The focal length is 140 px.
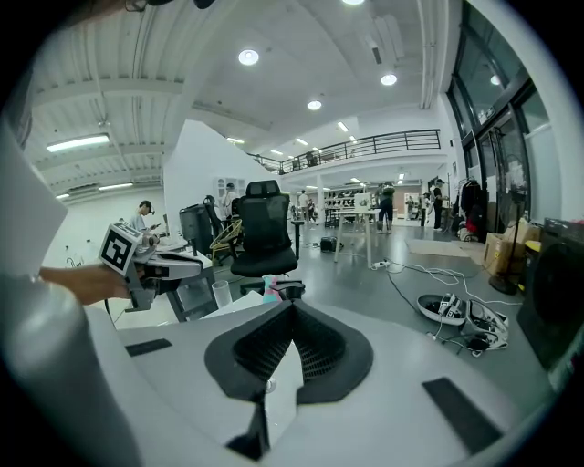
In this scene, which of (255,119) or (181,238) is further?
(255,119)

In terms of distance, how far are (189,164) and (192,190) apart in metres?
0.641

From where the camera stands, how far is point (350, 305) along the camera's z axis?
1096 mm

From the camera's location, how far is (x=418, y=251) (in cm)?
188.6

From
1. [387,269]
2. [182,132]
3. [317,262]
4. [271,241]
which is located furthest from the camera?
[182,132]

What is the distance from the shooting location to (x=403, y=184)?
549.0 cm

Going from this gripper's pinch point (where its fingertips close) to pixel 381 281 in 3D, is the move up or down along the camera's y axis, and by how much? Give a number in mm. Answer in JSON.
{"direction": "down", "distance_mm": 488}

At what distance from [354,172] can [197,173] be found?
5.911 metres

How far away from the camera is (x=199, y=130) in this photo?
2.816m

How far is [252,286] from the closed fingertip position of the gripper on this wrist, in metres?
1.362

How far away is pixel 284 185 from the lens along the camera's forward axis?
7.126 metres

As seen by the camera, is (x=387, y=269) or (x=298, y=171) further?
(x=298, y=171)

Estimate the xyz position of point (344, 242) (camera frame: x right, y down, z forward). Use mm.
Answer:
(1161, 194, 2999)

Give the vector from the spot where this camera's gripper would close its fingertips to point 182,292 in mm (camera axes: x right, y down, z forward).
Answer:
(-1107, 539, 1002)

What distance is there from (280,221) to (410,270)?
1.764 m

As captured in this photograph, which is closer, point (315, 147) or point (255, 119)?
point (255, 119)

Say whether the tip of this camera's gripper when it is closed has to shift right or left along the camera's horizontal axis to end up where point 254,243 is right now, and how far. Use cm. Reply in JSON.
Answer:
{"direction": "left", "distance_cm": 38.1}

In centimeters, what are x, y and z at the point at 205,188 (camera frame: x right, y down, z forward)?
(-219.2, -114.1, 305.5)

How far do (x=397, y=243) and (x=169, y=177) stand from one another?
4.926 metres

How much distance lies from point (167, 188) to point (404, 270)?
13.868 ft

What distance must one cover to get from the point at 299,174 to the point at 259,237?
6161 millimetres

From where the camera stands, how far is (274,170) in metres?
7.502

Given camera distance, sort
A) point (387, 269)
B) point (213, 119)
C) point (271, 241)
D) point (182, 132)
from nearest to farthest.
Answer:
point (271, 241) → point (387, 269) → point (182, 132) → point (213, 119)

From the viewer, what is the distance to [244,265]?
0.977 metres

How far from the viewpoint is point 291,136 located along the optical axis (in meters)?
6.778

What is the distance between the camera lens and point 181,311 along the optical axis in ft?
2.635

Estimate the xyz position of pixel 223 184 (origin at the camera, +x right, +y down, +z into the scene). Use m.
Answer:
(-1.937, -1.360, 3.485)
